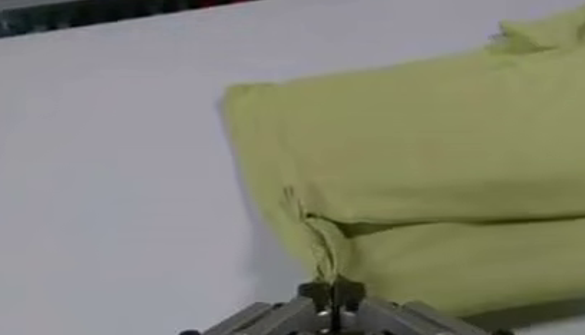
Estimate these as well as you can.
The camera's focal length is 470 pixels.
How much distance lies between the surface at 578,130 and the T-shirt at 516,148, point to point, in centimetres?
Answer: Somewhere around 5.5 centimetres.
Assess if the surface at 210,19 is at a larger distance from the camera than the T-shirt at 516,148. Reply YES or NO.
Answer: YES.
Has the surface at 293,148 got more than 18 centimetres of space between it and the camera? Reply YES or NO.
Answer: YES.
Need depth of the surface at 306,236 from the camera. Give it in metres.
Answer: Somewhere near 0.269 metres.
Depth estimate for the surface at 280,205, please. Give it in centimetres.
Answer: The depth is 30.0 centimetres.
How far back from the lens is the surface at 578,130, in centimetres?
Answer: That's 33.8 centimetres.
